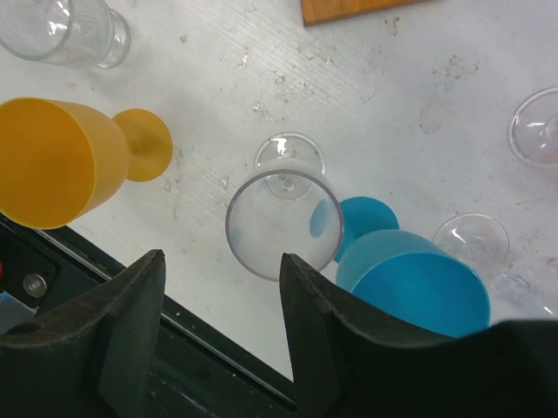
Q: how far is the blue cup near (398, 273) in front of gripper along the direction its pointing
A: Something like 2.9 cm.
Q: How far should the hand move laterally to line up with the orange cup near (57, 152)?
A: Close to 11.3 cm left.
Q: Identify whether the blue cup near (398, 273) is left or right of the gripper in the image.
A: Confirmed: right.
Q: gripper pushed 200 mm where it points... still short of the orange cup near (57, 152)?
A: nope
